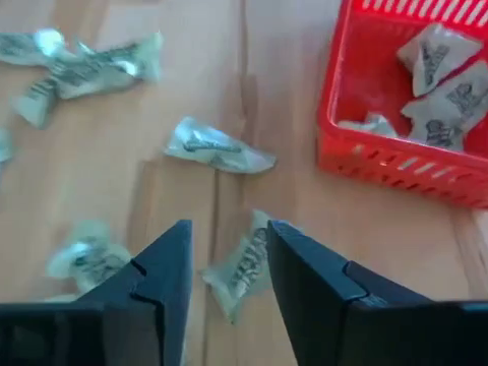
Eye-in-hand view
| jaw tip to the crinkled packet at (199, 143) distance | 8.4 cm |
| jaw tip to the red basket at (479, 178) distance | 10.2 cm |
